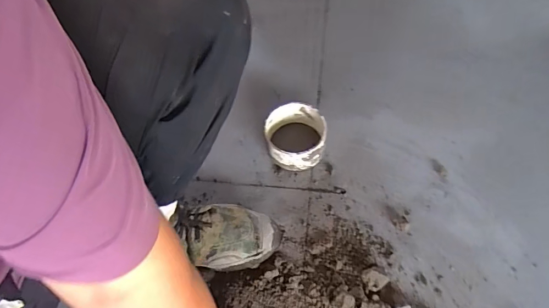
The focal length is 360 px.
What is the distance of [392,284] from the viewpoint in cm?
57.4

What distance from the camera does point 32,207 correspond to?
0.20 meters

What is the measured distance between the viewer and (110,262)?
0.24 m

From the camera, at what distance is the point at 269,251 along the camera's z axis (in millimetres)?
557

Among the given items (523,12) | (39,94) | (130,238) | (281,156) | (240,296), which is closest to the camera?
(39,94)

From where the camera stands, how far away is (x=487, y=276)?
1.856 ft

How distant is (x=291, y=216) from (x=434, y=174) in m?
0.27

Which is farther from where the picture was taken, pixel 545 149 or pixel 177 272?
pixel 545 149

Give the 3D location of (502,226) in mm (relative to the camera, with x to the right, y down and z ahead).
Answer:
(386, 123, 601)

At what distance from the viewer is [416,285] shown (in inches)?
22.35

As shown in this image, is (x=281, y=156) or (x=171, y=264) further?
(x=281, y=156)

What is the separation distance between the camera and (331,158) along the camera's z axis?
0.68 m

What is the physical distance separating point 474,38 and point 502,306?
733 millimetres

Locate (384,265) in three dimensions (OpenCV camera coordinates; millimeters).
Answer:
(177, 178, 583)

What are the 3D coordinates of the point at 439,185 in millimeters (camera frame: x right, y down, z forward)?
(296, 56, 638)

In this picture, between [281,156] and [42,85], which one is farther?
[281,156]

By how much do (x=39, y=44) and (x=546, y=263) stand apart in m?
0.71

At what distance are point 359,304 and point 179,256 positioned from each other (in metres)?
0.36

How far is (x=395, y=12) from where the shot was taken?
984 mm

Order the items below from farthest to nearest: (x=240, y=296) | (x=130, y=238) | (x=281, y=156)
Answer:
(x=281, y=156) → (x=240, y=296) → (x=130, y=238)

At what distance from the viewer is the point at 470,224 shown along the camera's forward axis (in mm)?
605

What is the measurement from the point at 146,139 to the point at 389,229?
43.2 centimetres

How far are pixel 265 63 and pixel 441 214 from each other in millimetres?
478
